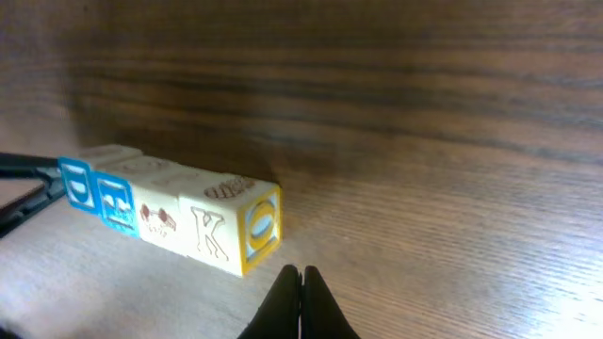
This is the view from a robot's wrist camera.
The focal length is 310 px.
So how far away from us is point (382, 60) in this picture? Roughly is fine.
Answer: I'd say 0.10 m.
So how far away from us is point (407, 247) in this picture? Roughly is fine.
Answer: I'd say 0.12 m.
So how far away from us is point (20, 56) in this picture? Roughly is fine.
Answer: I'd say 0.21 m.
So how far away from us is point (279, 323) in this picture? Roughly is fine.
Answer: I'd say 0.06 m.
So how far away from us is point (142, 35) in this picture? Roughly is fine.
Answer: I'd say 0.15 m.
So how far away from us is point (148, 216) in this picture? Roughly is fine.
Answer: I'd say 0.14 m.
